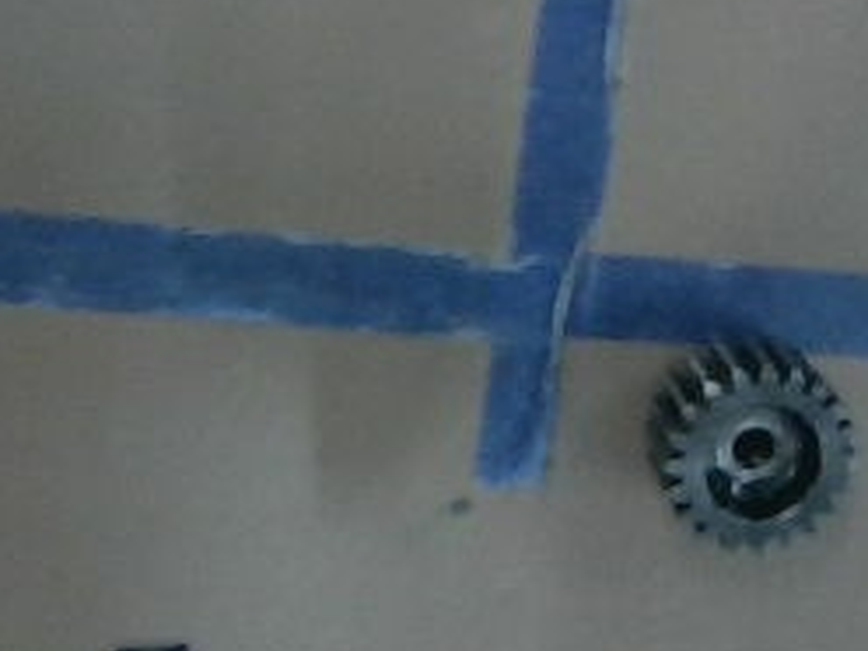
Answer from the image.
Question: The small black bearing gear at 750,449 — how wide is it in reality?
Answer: Close to 2.3 centimetres.

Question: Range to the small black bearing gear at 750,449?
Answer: The depth is 18.1 centimetres.

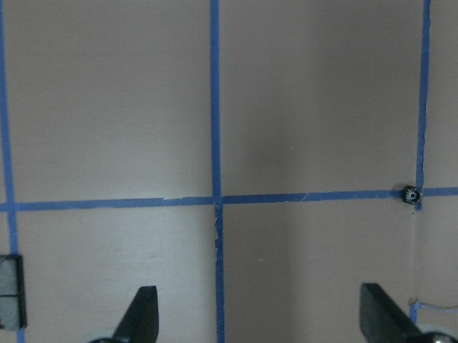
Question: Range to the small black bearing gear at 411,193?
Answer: The depth is 39.4 centimetres.

